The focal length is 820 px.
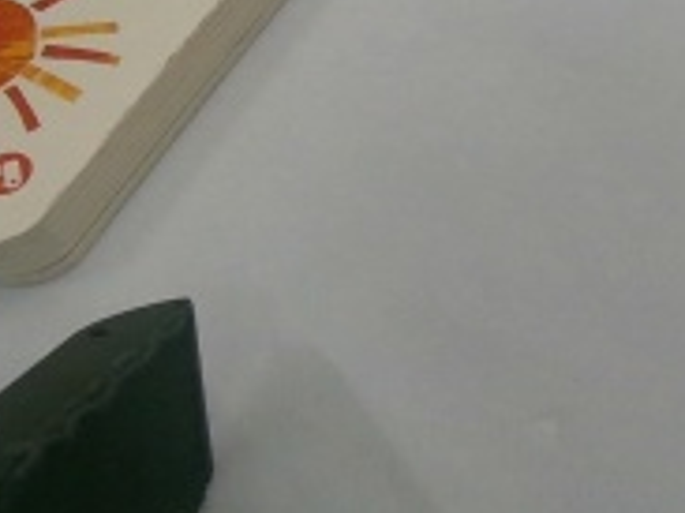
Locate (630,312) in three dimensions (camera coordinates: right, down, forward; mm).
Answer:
(37, 7, 101)

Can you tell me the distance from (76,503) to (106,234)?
5.8 centimetres

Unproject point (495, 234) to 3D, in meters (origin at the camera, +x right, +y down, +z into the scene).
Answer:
(0.021, -0.003, 0.110)

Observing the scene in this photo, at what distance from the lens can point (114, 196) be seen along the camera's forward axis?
119mm

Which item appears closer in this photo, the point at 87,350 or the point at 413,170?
the point at 87,350

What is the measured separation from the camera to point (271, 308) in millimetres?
109

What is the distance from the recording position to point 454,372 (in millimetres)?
101

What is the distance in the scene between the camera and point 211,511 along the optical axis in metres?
0.097

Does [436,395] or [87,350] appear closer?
[87,350]

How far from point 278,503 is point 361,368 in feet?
0.062

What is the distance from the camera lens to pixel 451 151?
11.8 centimetres

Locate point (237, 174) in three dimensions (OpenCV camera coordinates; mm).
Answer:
(-14, -12, 121)

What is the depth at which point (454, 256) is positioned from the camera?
0.109 metres

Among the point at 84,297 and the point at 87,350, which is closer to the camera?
the point at 87,350

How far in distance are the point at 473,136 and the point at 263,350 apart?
43 mm

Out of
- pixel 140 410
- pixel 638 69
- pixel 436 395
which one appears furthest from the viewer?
pixel 638 69

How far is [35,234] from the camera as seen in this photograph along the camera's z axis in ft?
0.359

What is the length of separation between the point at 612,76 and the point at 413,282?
0.152 feet

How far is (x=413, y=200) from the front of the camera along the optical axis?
115mm

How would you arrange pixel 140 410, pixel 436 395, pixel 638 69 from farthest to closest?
pixel 638 69 → pixel 436 395 → pixel 140 410

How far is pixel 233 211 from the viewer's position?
0.388ft

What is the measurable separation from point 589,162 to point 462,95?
0.074ft

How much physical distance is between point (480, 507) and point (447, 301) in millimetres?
27
